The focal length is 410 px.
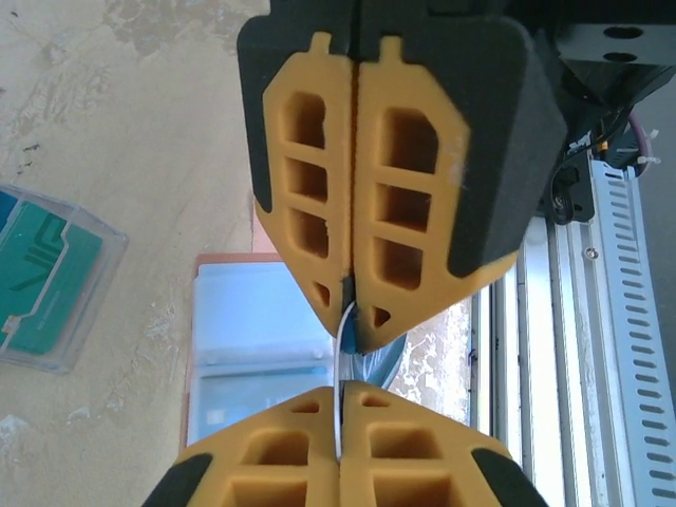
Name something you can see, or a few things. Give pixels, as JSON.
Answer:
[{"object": "clear stand", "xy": [48, 279]}]

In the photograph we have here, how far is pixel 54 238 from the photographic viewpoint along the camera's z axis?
0.910 ft

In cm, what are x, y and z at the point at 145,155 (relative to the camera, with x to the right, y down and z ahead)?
(-16.0, -8.1, 34.8)

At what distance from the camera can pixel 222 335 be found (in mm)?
285

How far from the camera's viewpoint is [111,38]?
0.395 metres

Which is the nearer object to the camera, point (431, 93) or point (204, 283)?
point (431, 93)

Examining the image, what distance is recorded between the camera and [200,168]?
1.142 ft

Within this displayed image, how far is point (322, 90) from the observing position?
0.072 m

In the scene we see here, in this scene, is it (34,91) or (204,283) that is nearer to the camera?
(204,283)

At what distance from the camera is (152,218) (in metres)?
0.326

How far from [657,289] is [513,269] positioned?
126 mm

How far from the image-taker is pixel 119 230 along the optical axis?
0.319 metres

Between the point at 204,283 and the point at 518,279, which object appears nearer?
the point at 204,283

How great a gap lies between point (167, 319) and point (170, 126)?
17.4cm

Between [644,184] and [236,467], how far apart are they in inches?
18.12

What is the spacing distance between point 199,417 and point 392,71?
0.859 ft

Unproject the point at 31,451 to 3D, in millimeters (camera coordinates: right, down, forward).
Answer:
(-191, 126, 257)

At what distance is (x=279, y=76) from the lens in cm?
7.6
